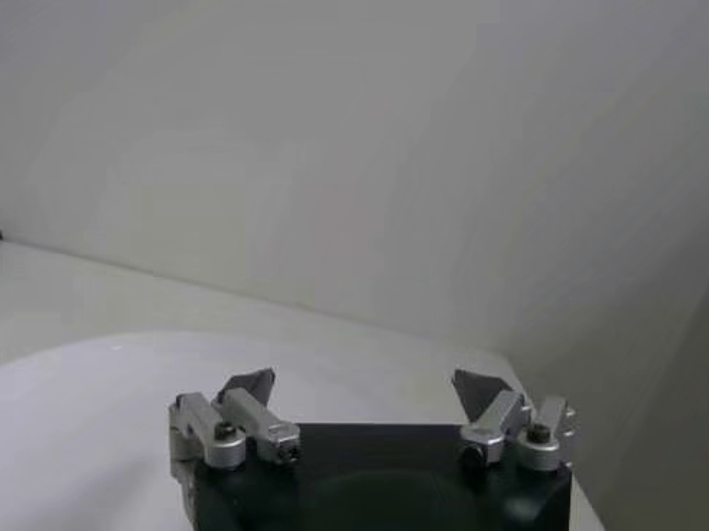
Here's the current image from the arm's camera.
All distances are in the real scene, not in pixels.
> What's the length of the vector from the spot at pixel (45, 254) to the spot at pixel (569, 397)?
Going straight from the spot at pixel (45, 254) to the spot at pixel (569, 397) covers 70.0 cm.
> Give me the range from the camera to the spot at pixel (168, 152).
The estimated depth of the spot at pixel (168, 152) from the camera is 56.0 cm.
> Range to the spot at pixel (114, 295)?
In this image, the depth of the spot at pixel (114, 295) is roughly 51.8 cm.
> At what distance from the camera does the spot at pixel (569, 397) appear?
The spot at pixel (569, 397) appears at a camera distance of 62.6 cm.
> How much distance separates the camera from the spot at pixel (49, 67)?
The spot at pixel (49, 67) has a depth from the camera of 54.5 cm.
